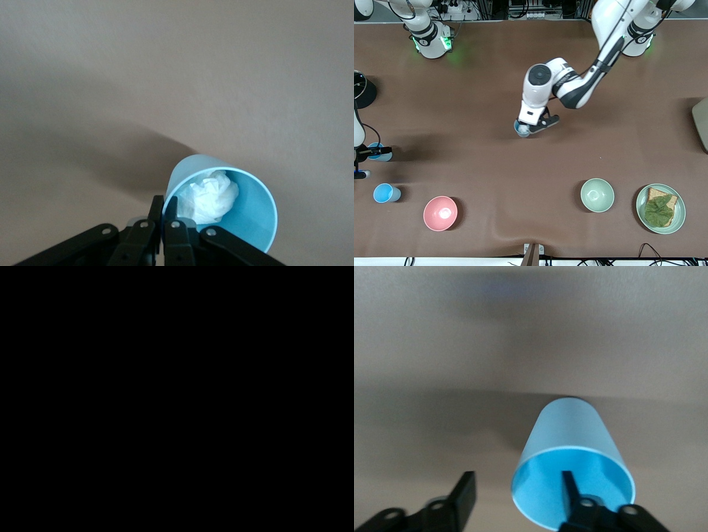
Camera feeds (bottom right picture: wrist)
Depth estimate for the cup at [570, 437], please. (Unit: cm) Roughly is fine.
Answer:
Its depth is about 14 cm.
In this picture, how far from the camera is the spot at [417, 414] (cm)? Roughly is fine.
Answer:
It's about 24 cm away.
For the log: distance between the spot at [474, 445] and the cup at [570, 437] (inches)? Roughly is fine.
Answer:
I'd say 6 in.
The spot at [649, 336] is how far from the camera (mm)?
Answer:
Roughly 175 mm from the viewpoint.
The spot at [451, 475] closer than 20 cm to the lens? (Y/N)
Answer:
N
